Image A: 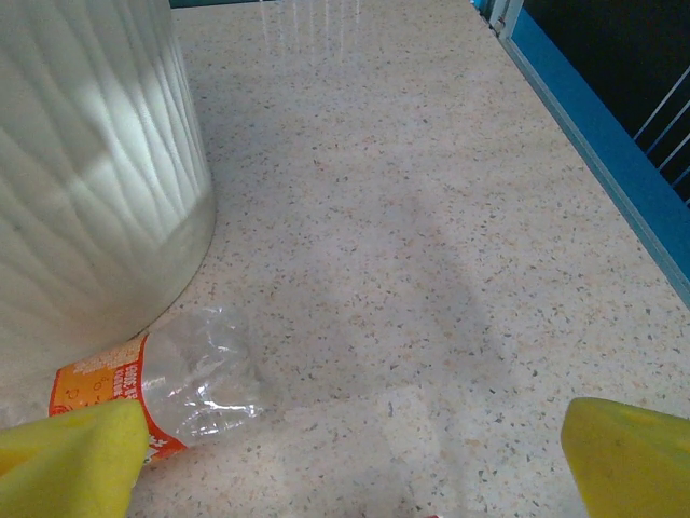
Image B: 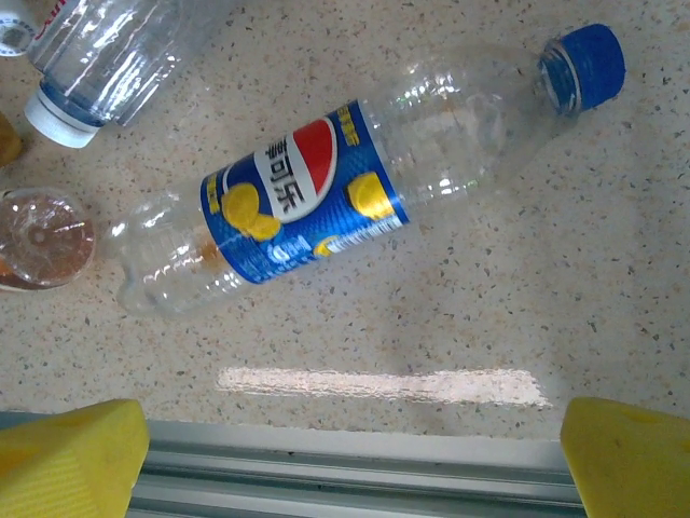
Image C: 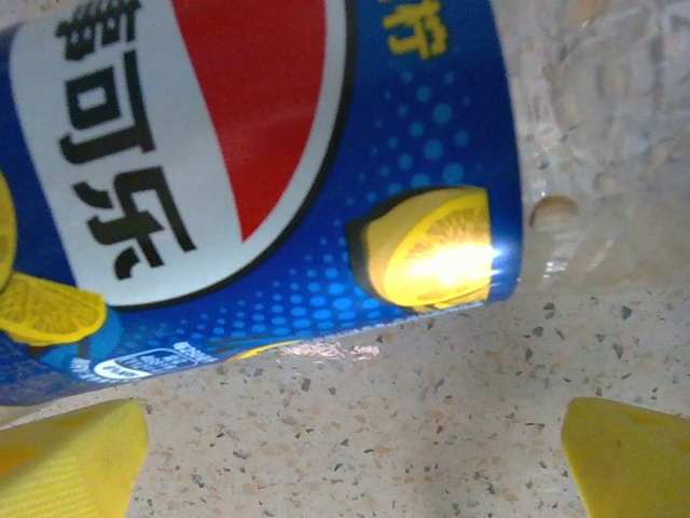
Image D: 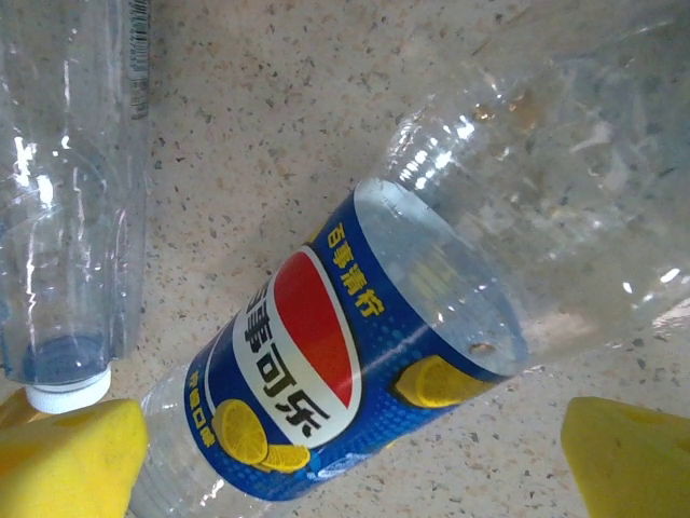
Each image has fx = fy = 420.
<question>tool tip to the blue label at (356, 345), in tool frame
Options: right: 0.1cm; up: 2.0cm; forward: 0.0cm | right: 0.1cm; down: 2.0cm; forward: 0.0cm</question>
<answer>right: 0.1cm; up: 2.0cm; forward: 0.0cm</answer>
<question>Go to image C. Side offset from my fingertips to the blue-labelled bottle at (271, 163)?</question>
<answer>Left: 0.9cm</answer>
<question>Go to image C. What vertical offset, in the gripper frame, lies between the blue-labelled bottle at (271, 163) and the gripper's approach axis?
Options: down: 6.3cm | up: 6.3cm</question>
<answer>up: 6.3cm</answer>
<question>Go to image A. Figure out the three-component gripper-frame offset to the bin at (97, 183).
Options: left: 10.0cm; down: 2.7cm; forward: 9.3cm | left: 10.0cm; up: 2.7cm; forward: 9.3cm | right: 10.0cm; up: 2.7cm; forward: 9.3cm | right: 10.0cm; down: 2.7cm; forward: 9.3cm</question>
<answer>left: 10.0cm; up: 2.7cm; forward: 9.3cm</answer>
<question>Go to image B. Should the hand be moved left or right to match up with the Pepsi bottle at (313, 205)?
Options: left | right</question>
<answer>left</answer>
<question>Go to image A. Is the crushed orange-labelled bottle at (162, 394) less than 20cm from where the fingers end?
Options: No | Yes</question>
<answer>Yes</answer>
